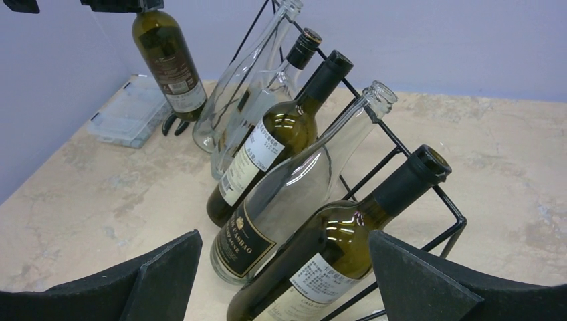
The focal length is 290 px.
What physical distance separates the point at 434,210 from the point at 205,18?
61.4 centimetres

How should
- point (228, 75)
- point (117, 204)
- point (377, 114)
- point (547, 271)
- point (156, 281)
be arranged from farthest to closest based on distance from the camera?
1. point (117, 204)
2. point (228, 75)
3. point (547, 271)
4. point (377, 114)
5. point (156, 281)

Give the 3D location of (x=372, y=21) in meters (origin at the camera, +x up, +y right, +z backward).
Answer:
(0.272, 0.159, -0.549)

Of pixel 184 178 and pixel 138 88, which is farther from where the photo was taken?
pixel 138 88

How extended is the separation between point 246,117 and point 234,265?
207 mm

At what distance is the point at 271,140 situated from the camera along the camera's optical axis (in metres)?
0.351

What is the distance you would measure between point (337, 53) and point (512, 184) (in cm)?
35.6

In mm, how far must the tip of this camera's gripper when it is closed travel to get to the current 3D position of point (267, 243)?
187

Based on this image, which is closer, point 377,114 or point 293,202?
point 377,114

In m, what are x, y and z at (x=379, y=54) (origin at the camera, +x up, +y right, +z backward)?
(0.225, 0.186, -0.593)

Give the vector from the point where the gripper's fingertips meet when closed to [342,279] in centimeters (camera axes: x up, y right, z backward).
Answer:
(-6.2, 4.7, -9.9)

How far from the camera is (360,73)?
0.638 m

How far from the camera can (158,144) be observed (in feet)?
2.074

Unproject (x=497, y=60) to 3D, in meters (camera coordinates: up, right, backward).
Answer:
(0.191, 0.386, -0.529)

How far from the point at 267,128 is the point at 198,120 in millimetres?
239

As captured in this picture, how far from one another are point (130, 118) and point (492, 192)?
718mm

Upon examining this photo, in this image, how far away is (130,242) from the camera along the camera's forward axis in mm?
484

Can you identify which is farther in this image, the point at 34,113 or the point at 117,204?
the point at 34,113

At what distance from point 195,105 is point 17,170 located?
0.440 metres

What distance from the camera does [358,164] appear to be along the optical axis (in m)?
0.518

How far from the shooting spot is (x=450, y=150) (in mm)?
506

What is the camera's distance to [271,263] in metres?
0.297

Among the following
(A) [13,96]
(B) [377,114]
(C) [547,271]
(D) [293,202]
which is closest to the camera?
(B) [377,114]

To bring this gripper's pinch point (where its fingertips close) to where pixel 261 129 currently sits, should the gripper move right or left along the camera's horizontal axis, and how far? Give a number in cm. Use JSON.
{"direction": "left", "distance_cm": 3.1}

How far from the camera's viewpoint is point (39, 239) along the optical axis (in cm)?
51.6

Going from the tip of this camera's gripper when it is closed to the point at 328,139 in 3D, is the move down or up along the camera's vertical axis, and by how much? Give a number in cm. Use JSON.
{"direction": "up", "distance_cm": 6.1}

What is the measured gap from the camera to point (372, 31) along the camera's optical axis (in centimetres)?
56.4
